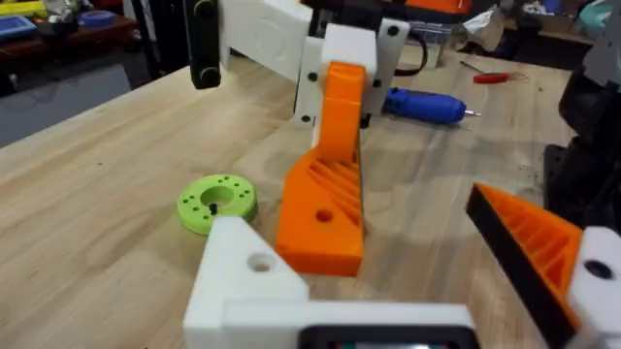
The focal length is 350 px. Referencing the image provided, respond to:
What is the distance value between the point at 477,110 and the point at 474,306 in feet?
1.385

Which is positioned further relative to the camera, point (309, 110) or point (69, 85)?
point (69, 85)

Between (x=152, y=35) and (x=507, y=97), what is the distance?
259.4 centimetres

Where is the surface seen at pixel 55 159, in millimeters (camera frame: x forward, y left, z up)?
(488, 348, 26)

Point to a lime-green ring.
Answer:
(217, 203)

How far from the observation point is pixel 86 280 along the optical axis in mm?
334

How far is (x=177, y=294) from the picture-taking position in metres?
0.325

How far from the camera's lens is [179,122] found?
57.6cm

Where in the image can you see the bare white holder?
(243, 276)

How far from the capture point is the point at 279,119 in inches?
23.29

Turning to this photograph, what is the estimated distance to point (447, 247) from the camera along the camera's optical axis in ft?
1.233

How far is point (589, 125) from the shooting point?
36.8 cm

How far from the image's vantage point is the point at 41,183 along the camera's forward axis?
44.6cm

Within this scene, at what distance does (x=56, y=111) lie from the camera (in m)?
1.361

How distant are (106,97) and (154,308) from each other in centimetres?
142.7

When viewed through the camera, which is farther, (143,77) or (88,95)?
(143,77)

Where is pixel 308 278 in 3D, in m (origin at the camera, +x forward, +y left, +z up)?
(0.340, 0.000, -0.097)

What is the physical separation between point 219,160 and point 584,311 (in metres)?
0.447
